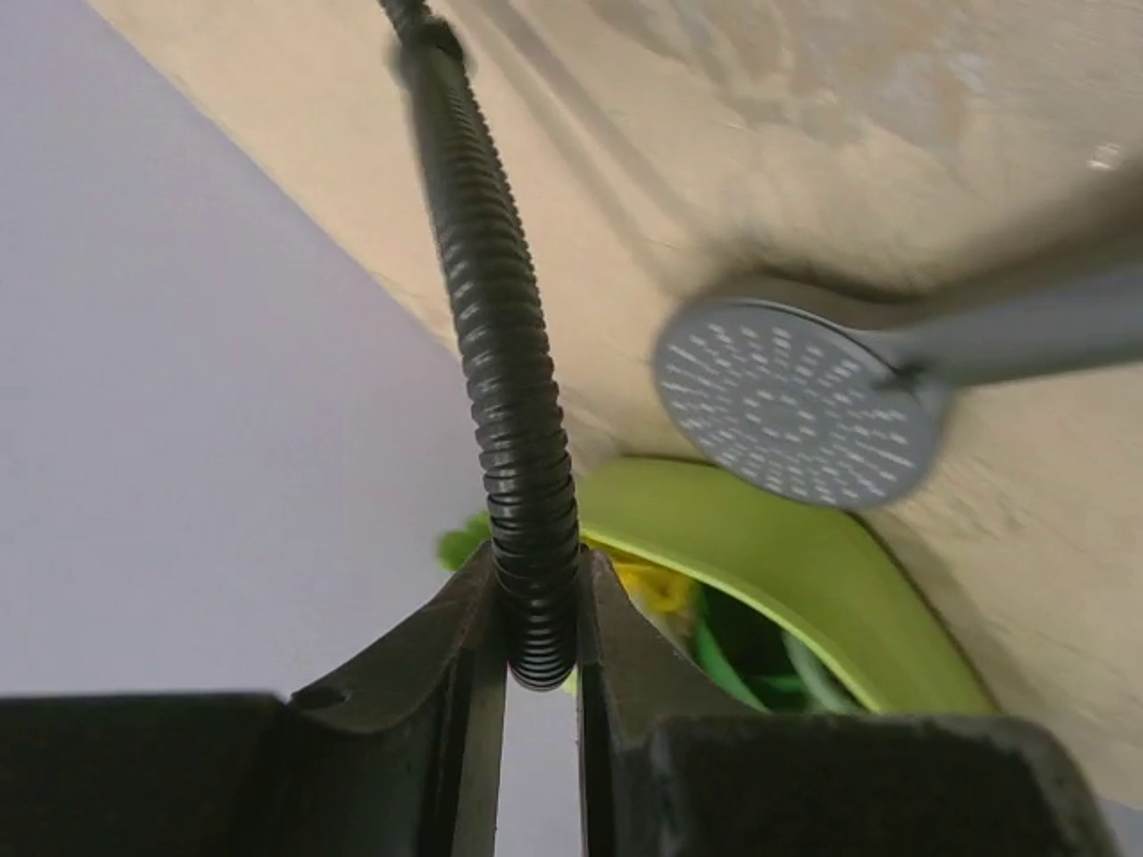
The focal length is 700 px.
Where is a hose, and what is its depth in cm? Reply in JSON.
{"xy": [483, 249], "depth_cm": 11.0}
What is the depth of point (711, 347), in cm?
26.3
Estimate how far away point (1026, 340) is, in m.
0.18
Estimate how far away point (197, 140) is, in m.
0.49
